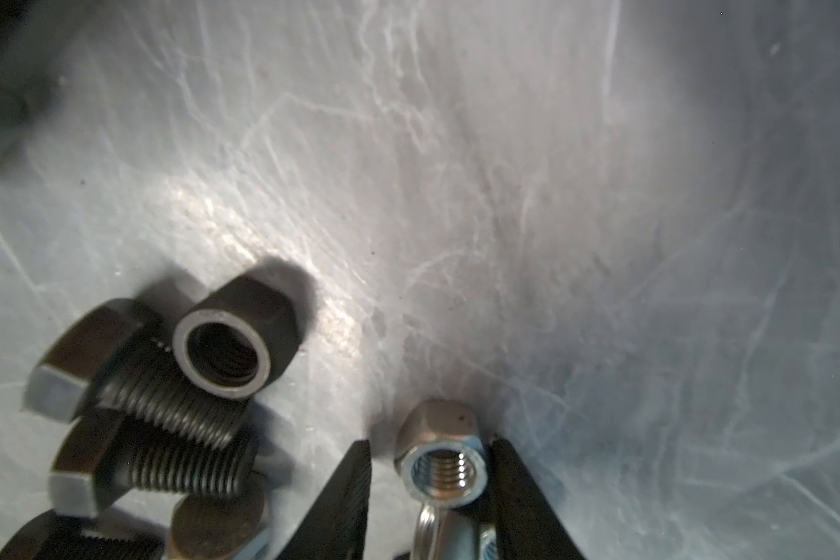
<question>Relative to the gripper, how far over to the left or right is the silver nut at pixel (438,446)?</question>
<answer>0.003 metres right</answer>
